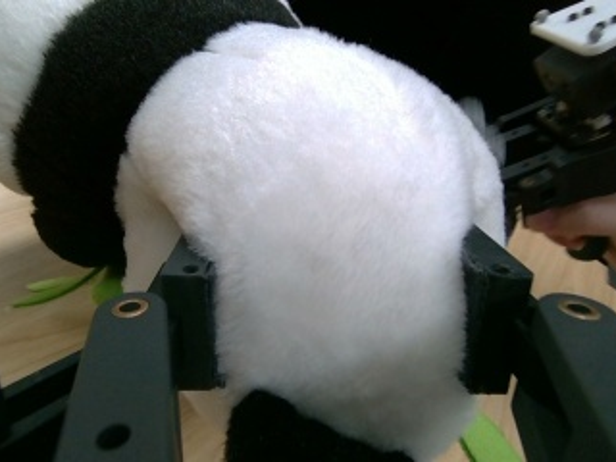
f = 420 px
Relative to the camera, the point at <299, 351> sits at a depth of 80 millimetres.
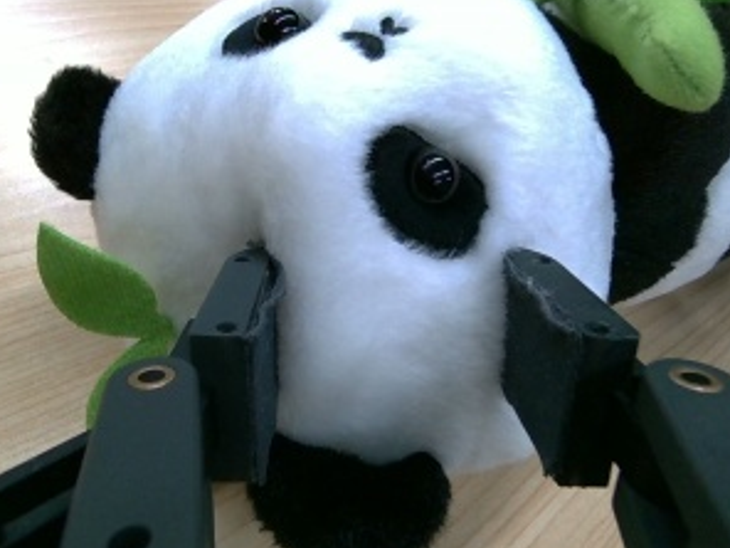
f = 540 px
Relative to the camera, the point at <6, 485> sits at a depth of 61 millimetres.
